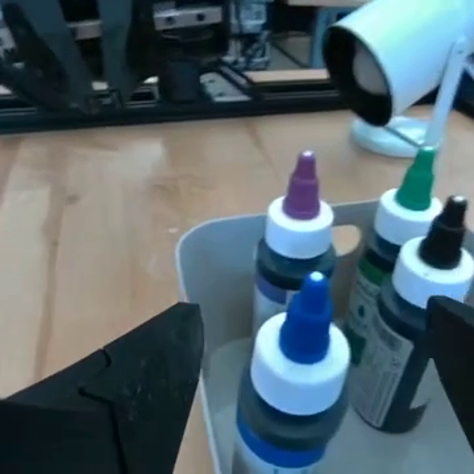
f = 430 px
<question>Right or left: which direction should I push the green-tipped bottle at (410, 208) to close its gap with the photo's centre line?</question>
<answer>Left.</answer>
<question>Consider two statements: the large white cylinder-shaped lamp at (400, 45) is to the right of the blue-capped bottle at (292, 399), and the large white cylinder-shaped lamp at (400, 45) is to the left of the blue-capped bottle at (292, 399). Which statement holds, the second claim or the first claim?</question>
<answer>The first claim.</answer>
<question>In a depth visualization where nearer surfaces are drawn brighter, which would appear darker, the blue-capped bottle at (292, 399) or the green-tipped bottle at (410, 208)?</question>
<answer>The green-tipped bottle.</answer>
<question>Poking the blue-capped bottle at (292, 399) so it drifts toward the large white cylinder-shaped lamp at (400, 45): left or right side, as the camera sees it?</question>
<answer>Left.</answer>
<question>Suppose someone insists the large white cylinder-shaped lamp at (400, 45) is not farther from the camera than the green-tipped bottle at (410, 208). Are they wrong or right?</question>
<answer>Wrong.</answer>
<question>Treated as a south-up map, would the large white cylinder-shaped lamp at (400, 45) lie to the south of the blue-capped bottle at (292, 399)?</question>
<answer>Yes.</answer>
